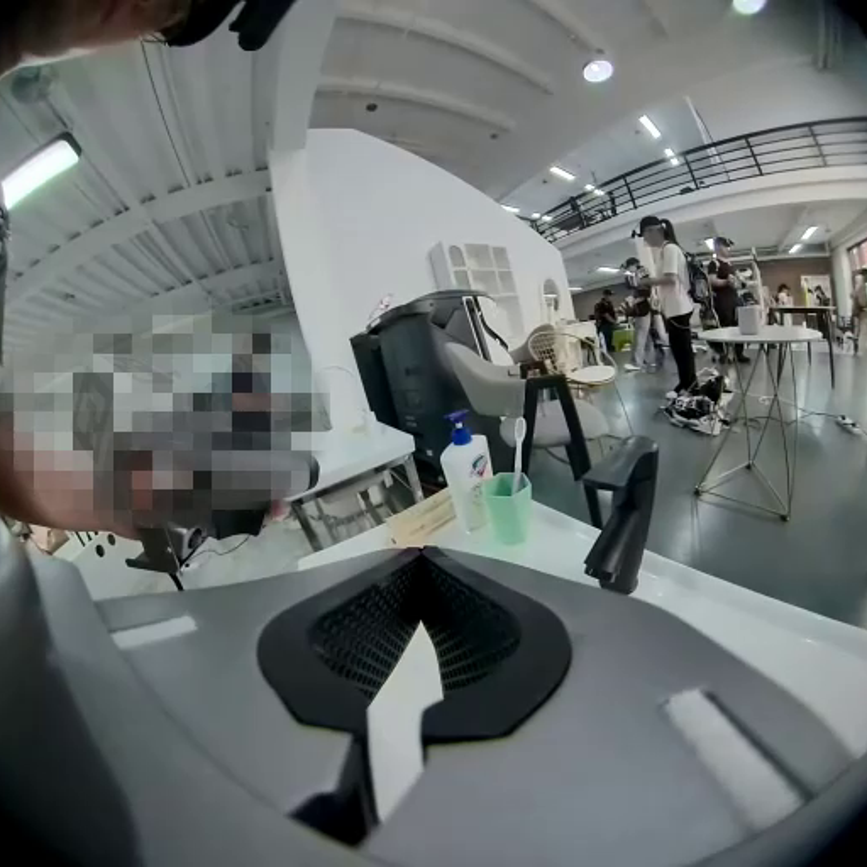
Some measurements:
I'd like to know which is nearer the camera: the green cup at pixel (510,510) or the bottle at pixel (464,461).
1: the bottle
2: the green cup
Answer: 2
Could you tell me how long the green cup at pixel (510,510) is in the real world?
1: 10.9 centimetres
2: 52.4 centimetres
3: 18.4 centimetres
4: 31.0 centimetres
Answer: 1
